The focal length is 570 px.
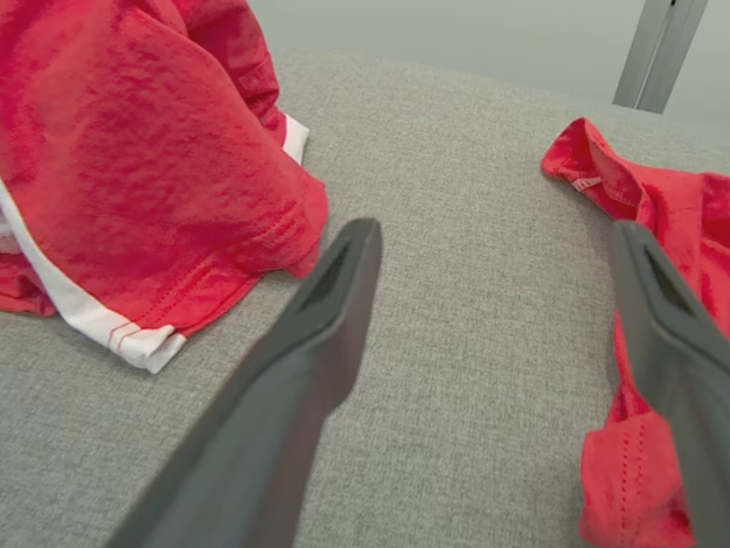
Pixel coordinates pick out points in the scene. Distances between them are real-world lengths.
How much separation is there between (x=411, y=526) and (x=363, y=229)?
123mm

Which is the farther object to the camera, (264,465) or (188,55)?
(188,55)

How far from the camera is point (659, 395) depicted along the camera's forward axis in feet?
0.25

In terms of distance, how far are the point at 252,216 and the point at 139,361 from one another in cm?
6.4

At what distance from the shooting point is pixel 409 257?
0.880 feet

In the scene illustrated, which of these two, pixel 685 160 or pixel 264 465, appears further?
pixel 685 160

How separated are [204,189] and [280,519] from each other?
0.569ft

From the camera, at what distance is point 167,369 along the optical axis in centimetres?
22.6

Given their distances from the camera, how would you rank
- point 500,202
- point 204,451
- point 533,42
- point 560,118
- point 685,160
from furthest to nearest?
point 533,42
point 560,118
point 685,160
point 500,202
point 204,451

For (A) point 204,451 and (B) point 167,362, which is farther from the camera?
(B) point 167,362

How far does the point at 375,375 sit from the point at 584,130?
17.6 cm

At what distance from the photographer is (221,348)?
23.2cm

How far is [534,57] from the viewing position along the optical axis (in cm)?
71.8

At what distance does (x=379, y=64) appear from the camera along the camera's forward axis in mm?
451

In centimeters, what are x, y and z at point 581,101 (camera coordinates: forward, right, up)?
(43.7, 17.6, 14.2)

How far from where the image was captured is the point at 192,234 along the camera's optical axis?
23.6 cm

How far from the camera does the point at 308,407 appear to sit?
0.08 metres

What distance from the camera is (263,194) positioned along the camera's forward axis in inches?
9.26

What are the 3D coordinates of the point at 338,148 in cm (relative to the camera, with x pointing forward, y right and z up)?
(33.6, -1.5, 7.3)

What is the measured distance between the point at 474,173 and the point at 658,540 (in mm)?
209

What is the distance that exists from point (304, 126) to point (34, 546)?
247 millimetres

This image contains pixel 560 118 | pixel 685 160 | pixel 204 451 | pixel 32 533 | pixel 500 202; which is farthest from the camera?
pixel 560 118

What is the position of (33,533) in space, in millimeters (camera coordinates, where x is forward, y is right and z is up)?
(189, -94, -74)
